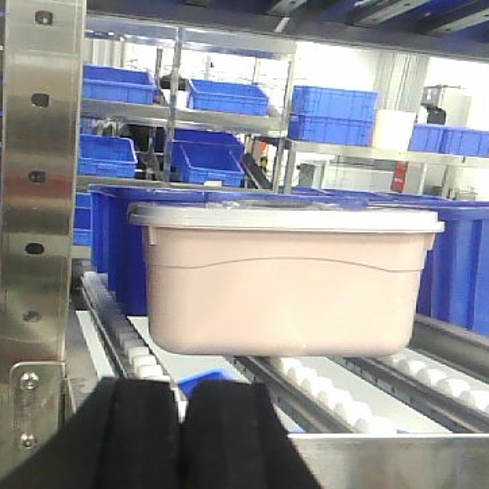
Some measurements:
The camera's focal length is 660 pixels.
What's the overall length of the white bin at 250,277?
Answer: 28.2 centimeters
Where along the depth axis is the white bin at 250,277, counting from the camera?
Answer: 65.4 centimeters
